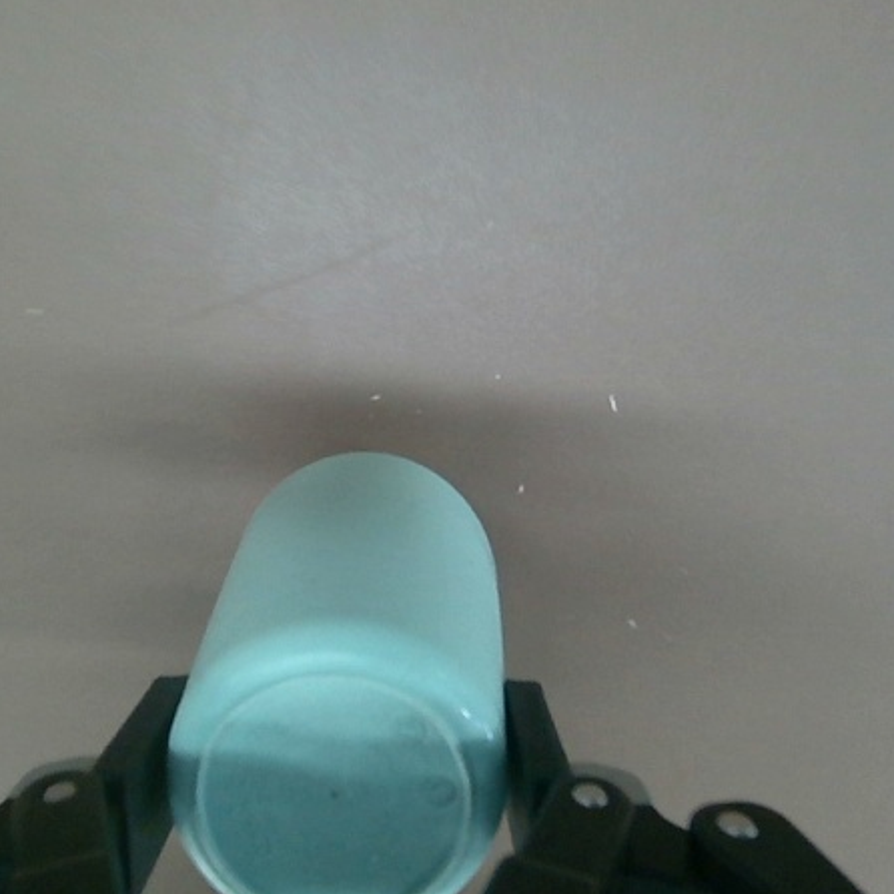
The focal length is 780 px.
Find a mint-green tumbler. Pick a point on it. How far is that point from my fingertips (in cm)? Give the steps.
Where the fingertips would meet: pixel (352, 718), depth: about 16.4 cm
Mint-green tumbler: pixel (339, 754), depth: about 12.2 cm
Ahead = object depth - fingertip depth = 12.2 - 16.4 = -4.2 cm
Right of the fingertips: about 0.1 cm
Down from the fingertips: about -1.0 cm
Straight-line distance = sqrt(ahead^2 + right^2 + down^2) = sqrt((-4.2)^2 + 0.1^2 + (-1.0)^2) = 4.3 cm
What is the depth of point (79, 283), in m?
0.256
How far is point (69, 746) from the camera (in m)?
0.284
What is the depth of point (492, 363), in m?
0.261
